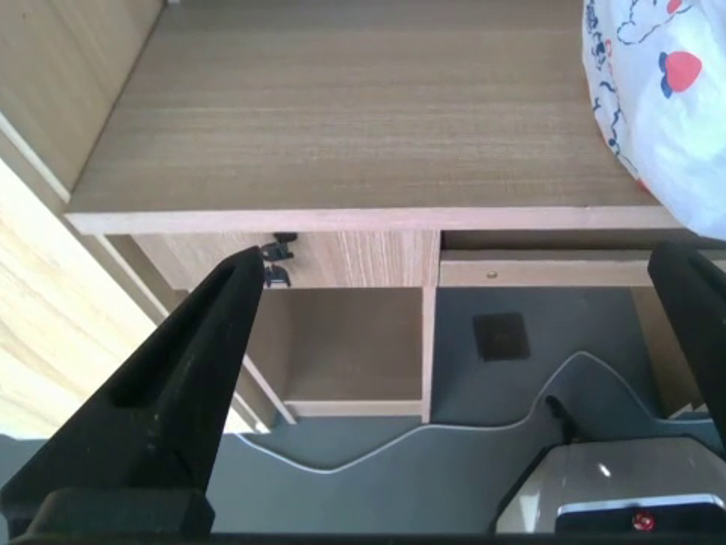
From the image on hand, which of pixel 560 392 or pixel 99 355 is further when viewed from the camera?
pixel 560 392

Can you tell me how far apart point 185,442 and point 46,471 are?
0.021 meters

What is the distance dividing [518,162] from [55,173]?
39.1 cm

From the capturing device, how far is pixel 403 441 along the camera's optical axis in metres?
0.993

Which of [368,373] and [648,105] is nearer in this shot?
[648,105]

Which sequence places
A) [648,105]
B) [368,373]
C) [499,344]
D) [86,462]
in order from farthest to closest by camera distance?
[499,344], [368,373], [648,105], [86,462]

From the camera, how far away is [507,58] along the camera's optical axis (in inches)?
20.47

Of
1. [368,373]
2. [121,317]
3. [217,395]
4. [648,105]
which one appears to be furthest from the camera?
[368,373]

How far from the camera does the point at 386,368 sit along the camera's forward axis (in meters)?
0.972

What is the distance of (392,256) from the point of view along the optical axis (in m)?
0.496

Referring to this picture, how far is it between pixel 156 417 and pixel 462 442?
979 millimetres

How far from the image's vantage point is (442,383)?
1.047 m

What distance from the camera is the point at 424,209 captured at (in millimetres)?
409

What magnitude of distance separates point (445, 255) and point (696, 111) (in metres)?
0.253

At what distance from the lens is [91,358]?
71.3 cm

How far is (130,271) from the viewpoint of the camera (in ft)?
1.784

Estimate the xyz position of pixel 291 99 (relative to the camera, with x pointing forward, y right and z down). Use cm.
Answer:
(50.0, -6.9, -17.0)

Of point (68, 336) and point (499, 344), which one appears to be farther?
point (499, 344)

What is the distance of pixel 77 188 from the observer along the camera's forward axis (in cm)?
45.3

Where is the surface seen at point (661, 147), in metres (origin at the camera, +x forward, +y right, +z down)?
(0.336, 0.213, -0.089)

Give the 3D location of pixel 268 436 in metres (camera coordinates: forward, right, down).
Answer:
(1.026, -0.190, 0.337)

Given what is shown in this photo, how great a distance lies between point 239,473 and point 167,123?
2.419 feet

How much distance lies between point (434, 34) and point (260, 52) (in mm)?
191
